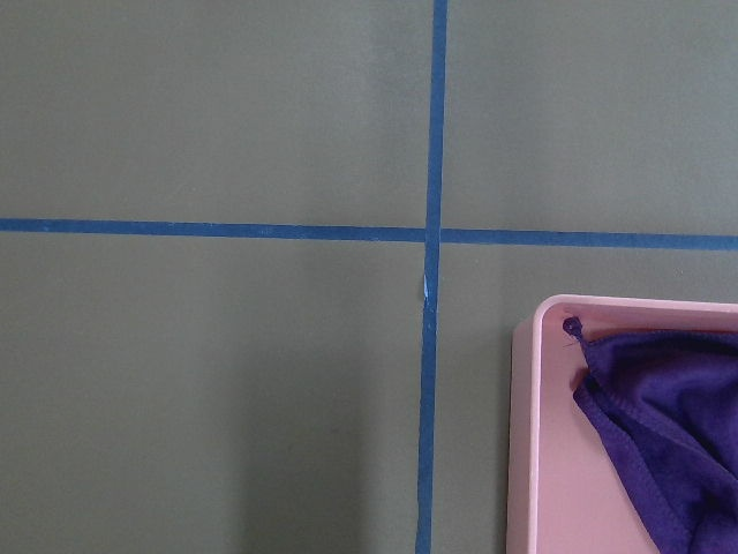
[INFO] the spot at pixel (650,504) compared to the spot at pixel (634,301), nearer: The spot at pixel (634,301).
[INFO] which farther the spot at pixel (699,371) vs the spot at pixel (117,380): The spot at pixel (117,380).
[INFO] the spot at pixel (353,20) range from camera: 40 cm.
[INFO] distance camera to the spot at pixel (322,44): 40 cm.
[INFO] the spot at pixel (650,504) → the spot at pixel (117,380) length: 37 cm.
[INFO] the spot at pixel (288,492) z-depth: 37 cm.
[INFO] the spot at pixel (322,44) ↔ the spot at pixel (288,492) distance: 33 cm.
